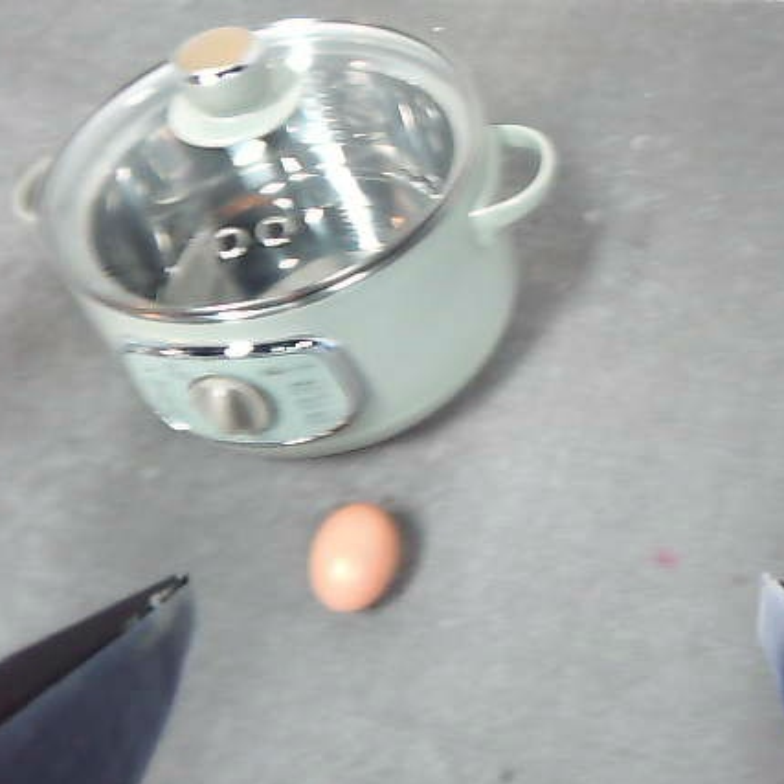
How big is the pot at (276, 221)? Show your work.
Physical size ≈ 22.1 cm
Opposite edges: (180, 46), (444, 401)
Size in the image = √((444 - 180)² + (401 - 46)²) = 442 px
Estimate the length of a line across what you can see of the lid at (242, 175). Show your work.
Physical size ≈ 22.4 cm
Opposite edges: (68, 276), (443, 59)
Size in the image = √((443 - 68)² + (276 - 59)²) = 433 px
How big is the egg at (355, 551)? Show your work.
Physical size ≈ 5.4 cm
Opposite edges: (355, 504), (355, 610)
Size in the image = 610 - 504 = 106 px
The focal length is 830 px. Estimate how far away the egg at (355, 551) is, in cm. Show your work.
Depth = focal length × physical size / size in the image = 830 × 5.4 / 106 = 42.3 cm
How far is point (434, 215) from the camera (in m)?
0.394
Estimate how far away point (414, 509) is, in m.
0.462
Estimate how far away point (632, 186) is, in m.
0.580
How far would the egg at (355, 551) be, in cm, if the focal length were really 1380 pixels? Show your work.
Depth = focal length × physical size / size in the image = 1380 × 5.4 / 106 = 70.3 cm
